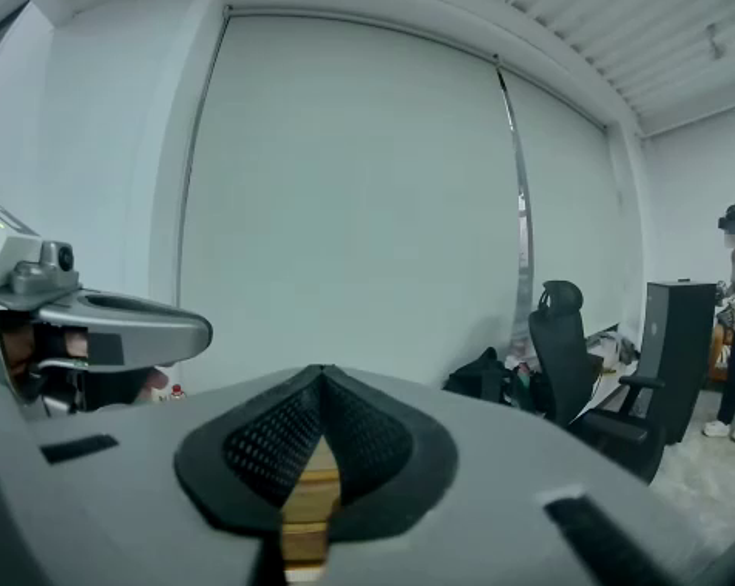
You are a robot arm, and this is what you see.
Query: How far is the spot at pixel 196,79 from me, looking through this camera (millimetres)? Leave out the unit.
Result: 578
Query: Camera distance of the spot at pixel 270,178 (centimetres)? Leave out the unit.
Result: 80.8
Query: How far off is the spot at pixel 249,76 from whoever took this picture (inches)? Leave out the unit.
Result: 27.7
